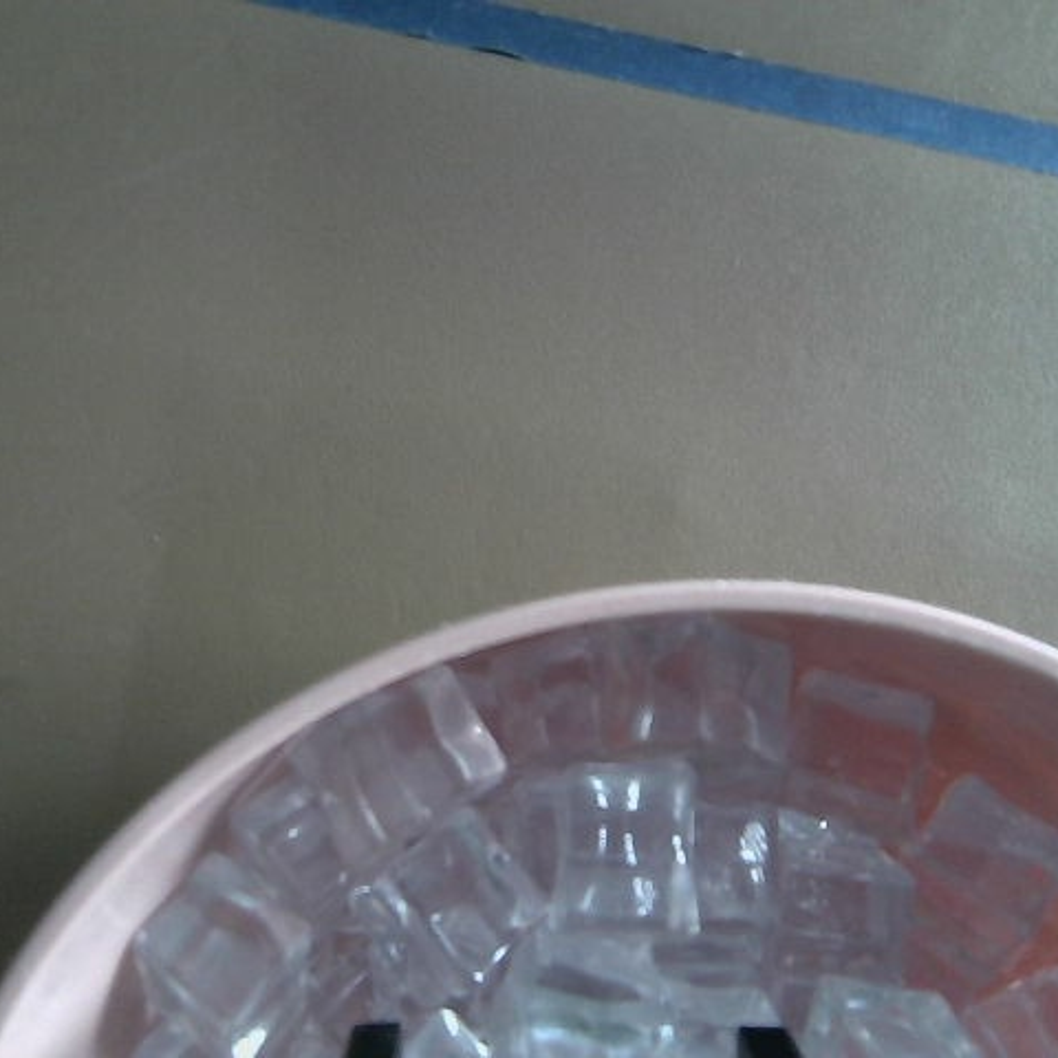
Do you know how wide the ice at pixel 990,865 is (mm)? 26 mm
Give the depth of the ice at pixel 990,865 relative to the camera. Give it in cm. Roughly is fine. 17 cm
